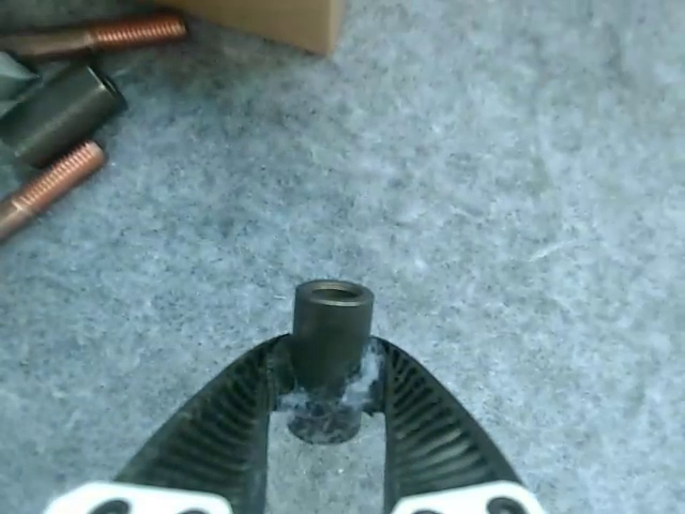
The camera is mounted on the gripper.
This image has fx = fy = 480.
Between the spot at x=624, y=314 and the sleeve at x=333, y=311, the distance is 0.103 m.
The camera's distance to the sleeve at x=333, y=311 comes out to 0.104 m.
In camera coordinates, the spot at x=624, y=314 has a depth of 0.154 m.
In camera coordinates, the spot at x=476, y=284 has a depth of 0.154 m.
The Euclidean distance from the spot at x=56, y=106 to the spot at x=476, y=284 measures 0.138 m.
Measured from the camera, the spot at x=370, y=472 is 0.149 m away.
In the real scene, the spot at x=407, y=19 and the spot at x=370, y=472 are separated by 0.146 m, point to point.
